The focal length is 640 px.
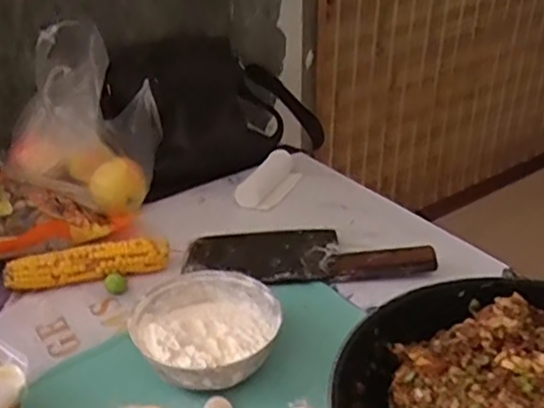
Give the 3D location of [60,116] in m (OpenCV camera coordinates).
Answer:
(-0.293, -0.121, 0.878)

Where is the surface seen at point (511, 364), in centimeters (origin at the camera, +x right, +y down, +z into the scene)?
(19.5, 13.1, 52.8)

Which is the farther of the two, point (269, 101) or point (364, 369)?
point (269, 101)

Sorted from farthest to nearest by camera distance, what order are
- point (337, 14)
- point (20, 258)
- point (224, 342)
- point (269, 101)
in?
point (337, 14) > point (269, 101) > point (20, 258) > point (224, 342)

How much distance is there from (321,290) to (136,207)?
0.319 metres

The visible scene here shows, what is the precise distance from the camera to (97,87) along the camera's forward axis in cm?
87.8

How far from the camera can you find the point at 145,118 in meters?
0.882

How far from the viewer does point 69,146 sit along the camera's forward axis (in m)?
0.888

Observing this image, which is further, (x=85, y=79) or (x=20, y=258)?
(x=85, y=79)

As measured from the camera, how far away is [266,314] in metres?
0.647

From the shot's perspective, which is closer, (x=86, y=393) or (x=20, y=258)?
(x=86, y=393)

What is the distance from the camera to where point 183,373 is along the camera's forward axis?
559 mm

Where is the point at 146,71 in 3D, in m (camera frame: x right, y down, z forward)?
(-0.182, -0.190, 0.925)

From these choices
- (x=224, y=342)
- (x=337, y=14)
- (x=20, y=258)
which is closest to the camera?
(x=224, y=342)

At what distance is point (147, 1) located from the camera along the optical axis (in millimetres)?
1019

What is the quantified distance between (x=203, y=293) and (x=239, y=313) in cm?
4.8

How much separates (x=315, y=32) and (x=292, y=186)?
0.402 m

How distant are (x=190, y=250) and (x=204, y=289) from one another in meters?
0.131

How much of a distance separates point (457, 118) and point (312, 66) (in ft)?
2.538

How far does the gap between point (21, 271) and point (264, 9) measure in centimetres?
65.5

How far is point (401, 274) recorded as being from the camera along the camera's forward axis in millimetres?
734

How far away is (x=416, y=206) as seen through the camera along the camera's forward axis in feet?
6.512

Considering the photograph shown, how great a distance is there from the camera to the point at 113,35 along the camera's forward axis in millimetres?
989
